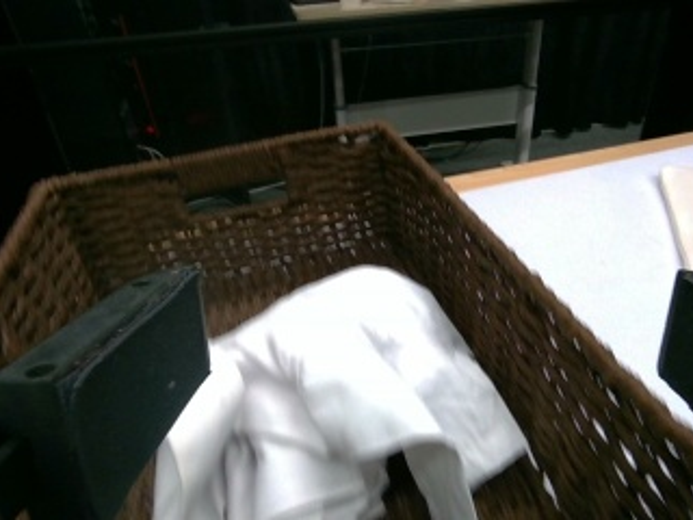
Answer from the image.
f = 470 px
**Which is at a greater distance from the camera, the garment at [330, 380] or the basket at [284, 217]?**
the basket

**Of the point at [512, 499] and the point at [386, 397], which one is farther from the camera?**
the point at [512, 499]

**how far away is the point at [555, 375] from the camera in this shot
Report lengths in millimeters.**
approx. 204 mm

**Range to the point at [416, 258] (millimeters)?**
approx. 380 mm

